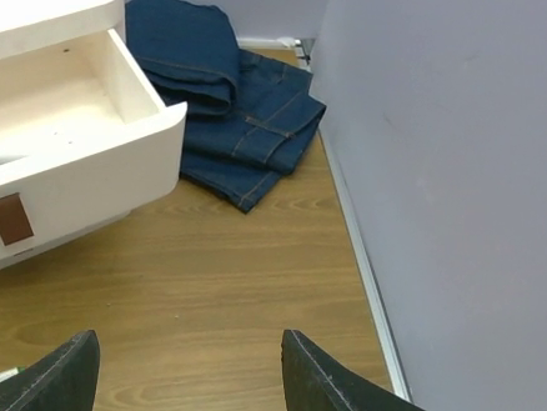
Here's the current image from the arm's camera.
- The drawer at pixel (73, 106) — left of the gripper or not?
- Yes.
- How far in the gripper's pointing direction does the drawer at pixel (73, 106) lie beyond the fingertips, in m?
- 0.289 metres.
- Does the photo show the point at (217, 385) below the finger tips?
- Yes.
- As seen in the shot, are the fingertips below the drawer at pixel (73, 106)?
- Yes.
